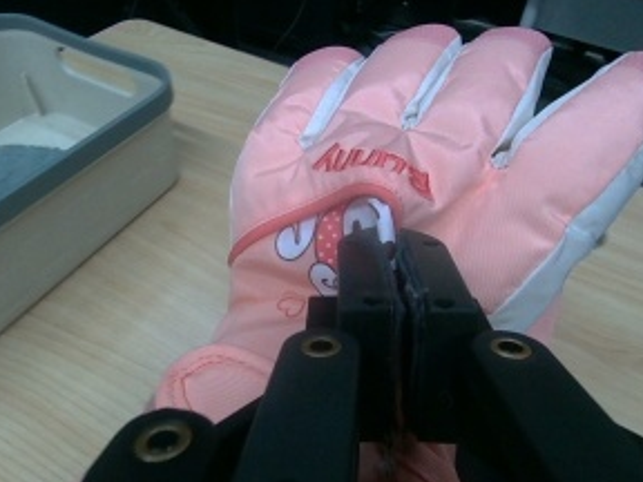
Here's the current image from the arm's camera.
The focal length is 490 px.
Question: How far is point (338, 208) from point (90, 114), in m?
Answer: roughly 0.378 metres

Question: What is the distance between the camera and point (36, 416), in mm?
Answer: 269 millimetres.

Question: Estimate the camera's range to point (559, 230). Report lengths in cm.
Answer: The camera is 12.2 centimetres from point (559, 230).

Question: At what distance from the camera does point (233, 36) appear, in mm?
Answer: That's 1508 millimetres.

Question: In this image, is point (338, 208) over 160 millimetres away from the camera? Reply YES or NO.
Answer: NO

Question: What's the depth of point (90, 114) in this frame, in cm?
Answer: That's 42.8 centimetres.

